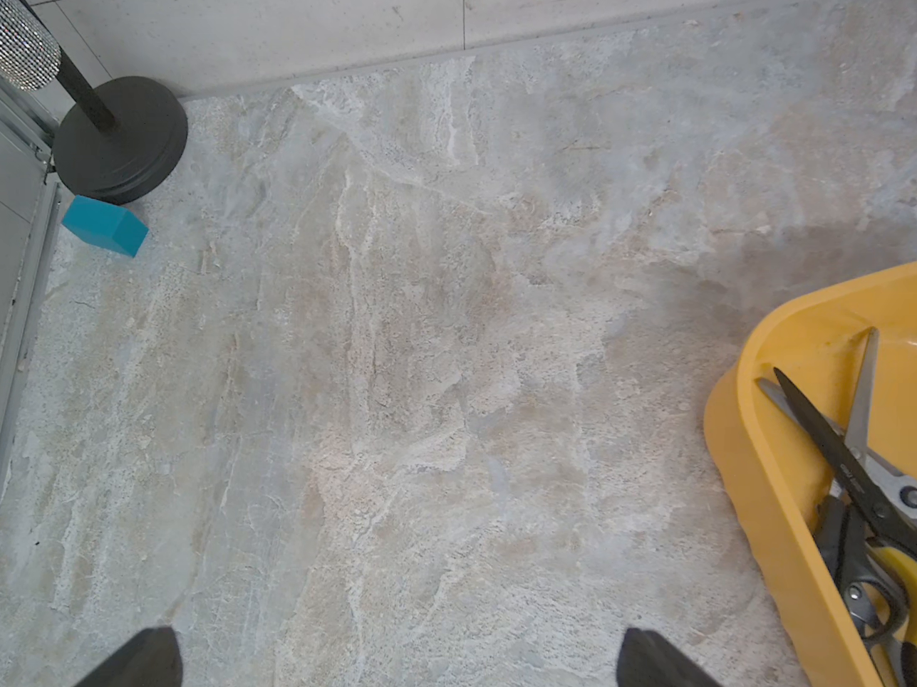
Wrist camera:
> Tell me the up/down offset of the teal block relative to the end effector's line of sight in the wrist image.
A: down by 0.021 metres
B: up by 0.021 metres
B: up by 0.021 metres
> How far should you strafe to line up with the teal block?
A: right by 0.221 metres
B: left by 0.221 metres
B: left by 0.221 metres
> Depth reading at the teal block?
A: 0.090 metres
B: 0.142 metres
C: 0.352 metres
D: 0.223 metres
C: 0.352 metres
